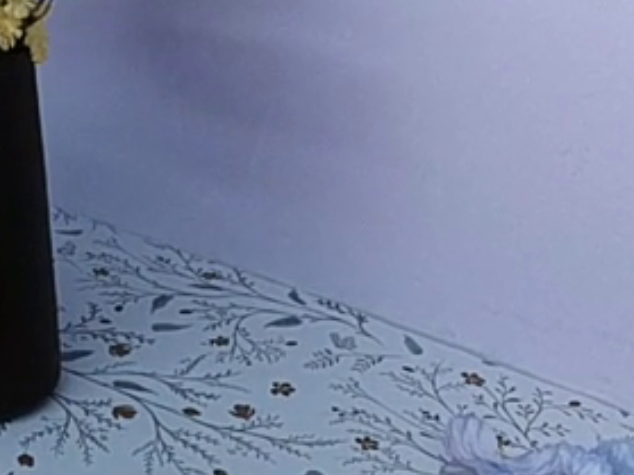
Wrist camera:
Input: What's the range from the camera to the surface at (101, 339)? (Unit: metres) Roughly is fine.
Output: 0.53 m.
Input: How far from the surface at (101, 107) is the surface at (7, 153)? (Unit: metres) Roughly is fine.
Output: 0.33 m.
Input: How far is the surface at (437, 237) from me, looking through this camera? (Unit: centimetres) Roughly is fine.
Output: 58 cm.
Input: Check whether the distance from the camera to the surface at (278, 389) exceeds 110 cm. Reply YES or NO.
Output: NO.
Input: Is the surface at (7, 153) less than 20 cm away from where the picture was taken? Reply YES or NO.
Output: NO.
